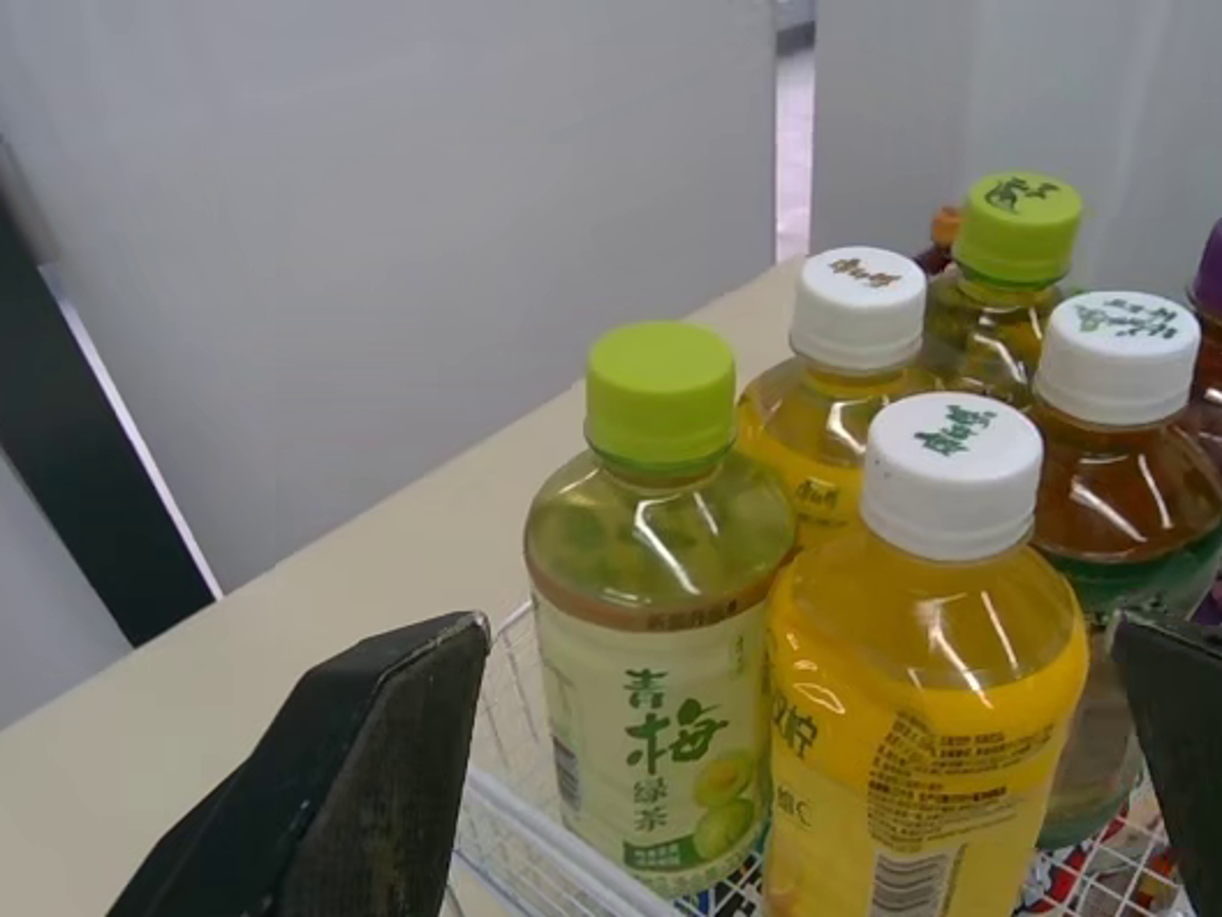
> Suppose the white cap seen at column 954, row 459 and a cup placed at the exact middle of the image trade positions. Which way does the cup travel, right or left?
Right
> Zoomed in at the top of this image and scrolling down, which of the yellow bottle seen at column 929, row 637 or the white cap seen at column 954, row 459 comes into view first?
The white cap
